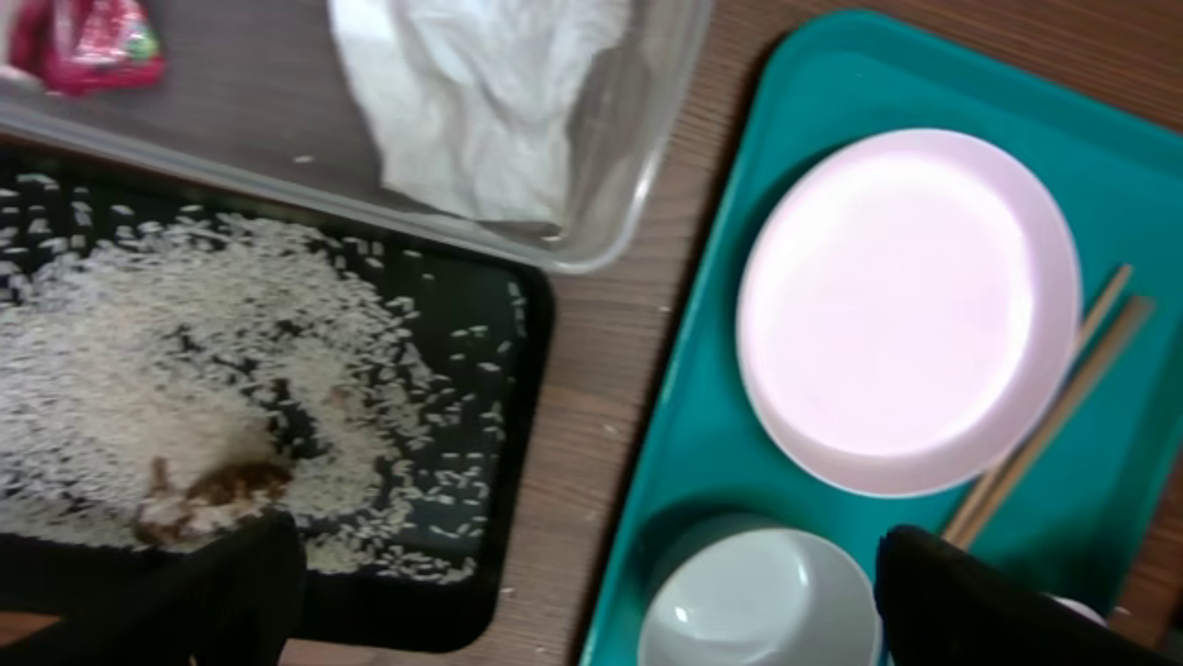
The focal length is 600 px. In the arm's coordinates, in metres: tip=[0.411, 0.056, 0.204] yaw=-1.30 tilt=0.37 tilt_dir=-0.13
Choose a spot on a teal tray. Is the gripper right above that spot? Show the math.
Teal tray: pixel (864, 76)
Spot straight below the gripper: (530, 355)
Error right in the image: about 0.170 m
Error up in the image: about 0.141 m
Image right, in the arm's axes = (cos(yaw), sin(yaw)) = (cos(-1.30), sin(-1.30)) = (0.267, -0.964)
Image up, in the arm's axes = (-sin(yaw), cos(yaw)) = (0.964, 0.267)
Move = error right * image right + error up * image up = 0.170 * (0.267, -0.964) + 0.141 * (0.964, 0.267) = (0.181, -0.126) m
Goal = tip + move = (0.411, 0.056) + (0.181, -0.126) = (0.592, -0.070) m
Length of the move = sqrt(0.181^2 + (-0.126)^2) = 0.221 m
Lined up (within 0.02 m)? 0.221 >= 0.02, so no
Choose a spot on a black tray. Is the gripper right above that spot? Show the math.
Black tray: pixel (366, 609)
Spot straight below the gripper: (530, 355)
Error right in the image: about -0.084 m
Error up in the image: about -0.131 m
Image right, in the arm's axes = (cos(yaw), sin(yaw)) = (cos(-1.30), sin(-1.30)) = (0.267, -0.964)
Image up, in the arm's axes = (-sin(yaw), cos(yaw)) = (0.964, 0.267)
Move = error right * image right + error up * image up = -0.084 * (0.267, -0.964) + (-0.131) * (0.964, 0.267) = (-0.149, 0.046) m
Goal = tip + move = (0.411, 0.056) + (-0.149, 0.046) = (0.262, 0.102) m
Length of the move = sqrt((-0.149)^2 + 0.046^2) = 0.156 m
Lined up (within 0.02 m)? 0.156 >= 0.02, so no
